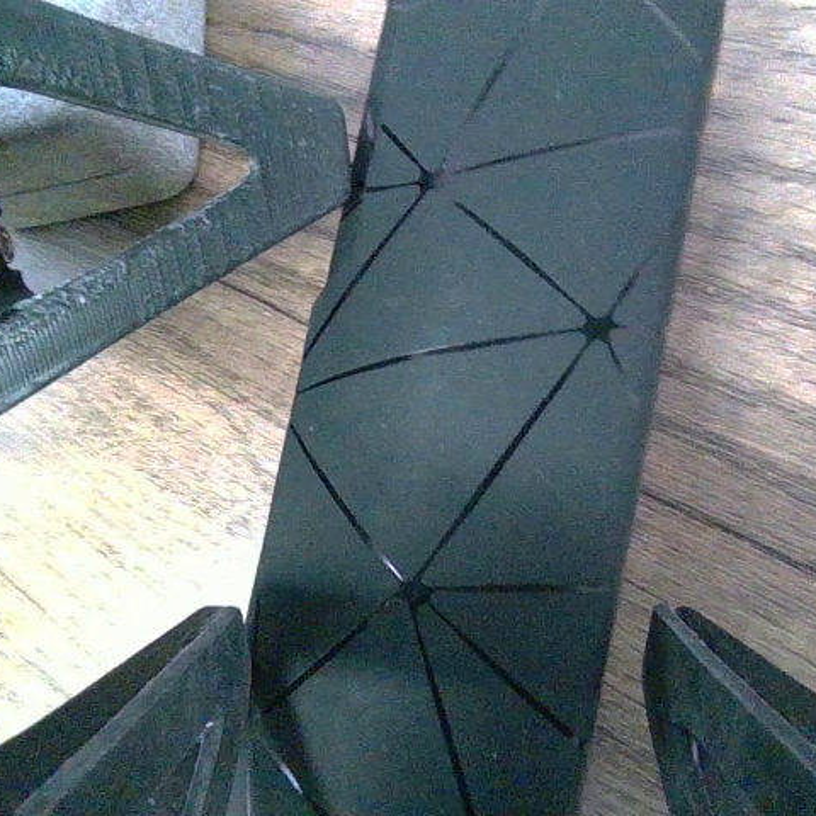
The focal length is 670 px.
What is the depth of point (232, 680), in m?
0.089
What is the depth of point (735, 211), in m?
0.113
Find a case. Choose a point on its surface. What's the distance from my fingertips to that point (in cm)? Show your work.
Where the fingertips would meet: at (446, 647), depth ~ 9.5 cm
Case: at (481, 374), depth ~ 8.8 cm
Ahead = object depth - fingertip depth = 8.8 - 9.5 = -0.7 cm
Right of the fingertips ~ 0.5 cm
Down from the fingertips ~ -3.9 cm
Total distance = sqrt(ahead**2 + right**2 + down**2) = sqrt((-0.7)**2 + 0.5**2 + (-3.9)**2) = 4.0 cm
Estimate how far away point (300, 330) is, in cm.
13.8
